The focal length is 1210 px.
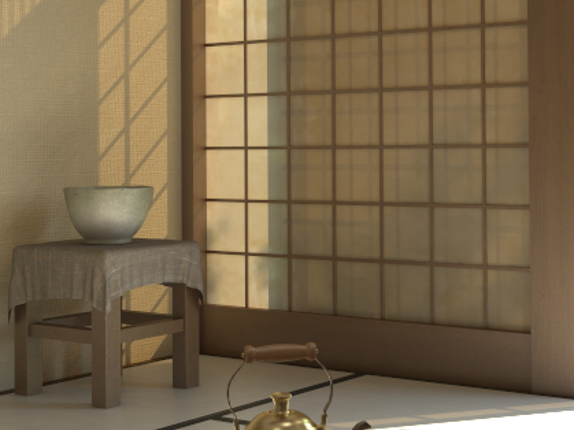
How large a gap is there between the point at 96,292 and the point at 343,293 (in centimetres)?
127

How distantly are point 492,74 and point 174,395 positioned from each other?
1.81 metres

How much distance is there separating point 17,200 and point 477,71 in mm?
1980

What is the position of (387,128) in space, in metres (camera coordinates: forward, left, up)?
(5.27, -0.44, 0.38)

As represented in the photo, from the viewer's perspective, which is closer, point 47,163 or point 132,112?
point 47,163

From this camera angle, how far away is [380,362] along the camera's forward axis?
5.30m

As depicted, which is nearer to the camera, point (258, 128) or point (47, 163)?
point (47, 163)

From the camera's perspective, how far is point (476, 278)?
198 inches

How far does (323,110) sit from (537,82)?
1120 millimetres

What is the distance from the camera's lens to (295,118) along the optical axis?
5.57 meters

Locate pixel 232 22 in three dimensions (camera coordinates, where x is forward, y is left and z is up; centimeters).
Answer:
(578, 26, 92)

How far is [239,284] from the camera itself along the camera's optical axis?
19.1 ft

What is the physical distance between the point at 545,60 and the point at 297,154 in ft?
4.44

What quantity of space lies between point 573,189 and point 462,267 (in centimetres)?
65

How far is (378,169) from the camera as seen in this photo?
17.4 feet

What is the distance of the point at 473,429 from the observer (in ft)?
13.8

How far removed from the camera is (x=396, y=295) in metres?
5.28

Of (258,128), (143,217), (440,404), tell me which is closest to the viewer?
(440,404)

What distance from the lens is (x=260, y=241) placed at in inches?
226

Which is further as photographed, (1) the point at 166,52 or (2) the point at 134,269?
(1) the point at 166,52

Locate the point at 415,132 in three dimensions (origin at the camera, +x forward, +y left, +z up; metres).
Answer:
(5.18, -0.55, 0.36)

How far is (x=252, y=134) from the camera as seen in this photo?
5731mm

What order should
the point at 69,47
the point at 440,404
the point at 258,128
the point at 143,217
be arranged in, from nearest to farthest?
the point at 440,404
the point at 143,217
the point at 69,47
the point at 258,128
